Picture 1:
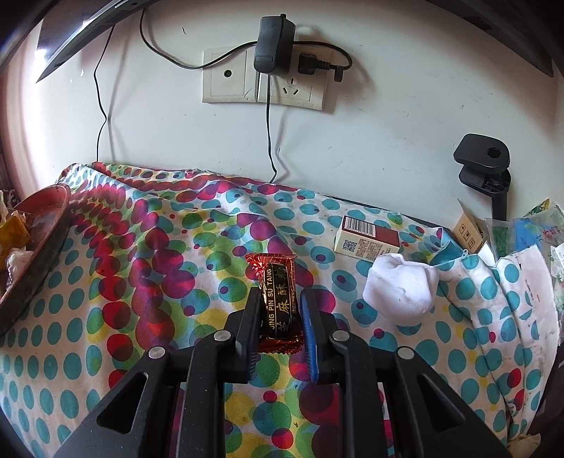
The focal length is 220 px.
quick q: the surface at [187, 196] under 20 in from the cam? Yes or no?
yes
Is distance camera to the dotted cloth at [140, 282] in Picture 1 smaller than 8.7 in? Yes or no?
yes
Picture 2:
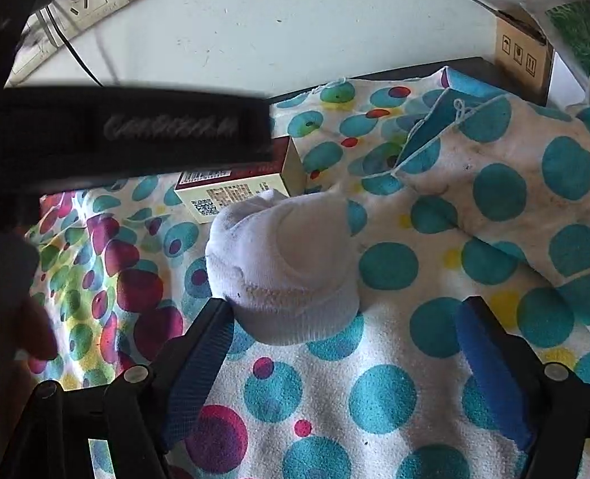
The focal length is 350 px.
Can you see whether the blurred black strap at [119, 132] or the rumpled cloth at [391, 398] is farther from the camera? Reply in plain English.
The rumpled cloth is deeper.
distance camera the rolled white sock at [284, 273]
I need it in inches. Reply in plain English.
The camera is 4.3 in from the rolled white sock at [284, 273].
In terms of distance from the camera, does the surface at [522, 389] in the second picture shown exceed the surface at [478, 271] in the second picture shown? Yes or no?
no
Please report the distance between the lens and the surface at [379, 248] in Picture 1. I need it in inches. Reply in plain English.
That's 7.6 in.
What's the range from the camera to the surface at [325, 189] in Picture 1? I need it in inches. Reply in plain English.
12.1 in or so.
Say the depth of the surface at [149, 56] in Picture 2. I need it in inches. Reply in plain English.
The depth is 9.0 in.
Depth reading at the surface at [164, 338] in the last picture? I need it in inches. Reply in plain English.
That's 6.0 in.
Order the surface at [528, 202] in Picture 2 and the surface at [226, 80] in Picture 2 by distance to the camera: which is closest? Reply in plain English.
The surface at [528, 202] in Picture 2 is nearer the lens.
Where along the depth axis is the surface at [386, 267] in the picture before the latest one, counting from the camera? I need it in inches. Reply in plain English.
Roughly 6.0 in.
